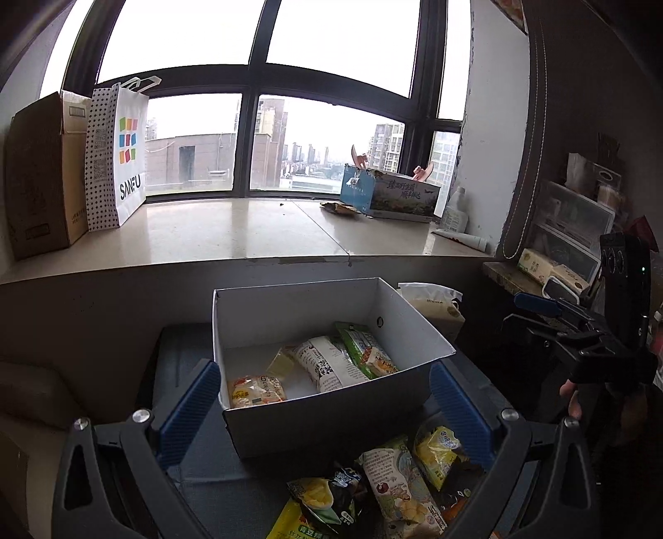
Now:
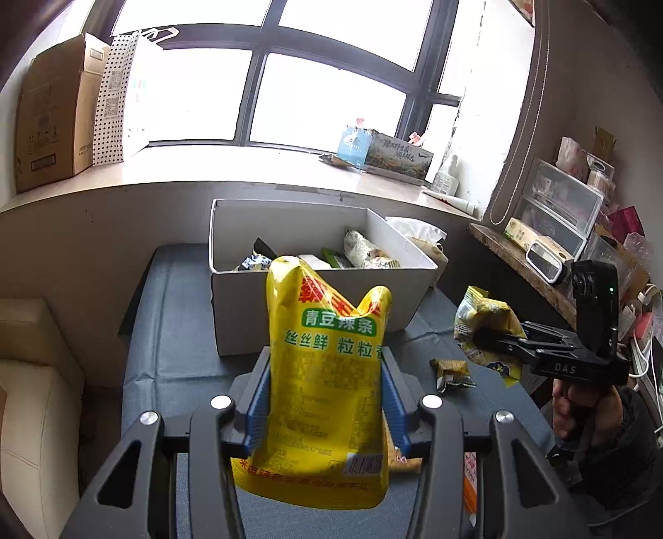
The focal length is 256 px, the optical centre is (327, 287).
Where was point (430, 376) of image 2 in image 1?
hidden
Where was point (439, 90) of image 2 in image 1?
[439, 115]
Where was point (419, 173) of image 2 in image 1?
[426, 209]
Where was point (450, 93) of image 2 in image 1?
[450, 118]
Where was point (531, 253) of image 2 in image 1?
[547, 287]
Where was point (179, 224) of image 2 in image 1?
[182, 306]
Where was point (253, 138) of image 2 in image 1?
[253, 186]
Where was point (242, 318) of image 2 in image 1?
[259, 436]
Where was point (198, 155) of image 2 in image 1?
[196, 216]
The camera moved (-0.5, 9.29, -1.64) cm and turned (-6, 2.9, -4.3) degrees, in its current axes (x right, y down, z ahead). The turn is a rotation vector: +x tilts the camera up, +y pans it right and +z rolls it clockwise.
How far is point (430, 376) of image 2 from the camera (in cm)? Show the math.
In image 1: hidden, so can't triangulate
Depth by eye ≈ 32.6 cm
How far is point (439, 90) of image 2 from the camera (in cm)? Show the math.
In image 1: (439, 115)
Lens distortion: too large to triangulate
Depth by eye ≈ 83.3 cm
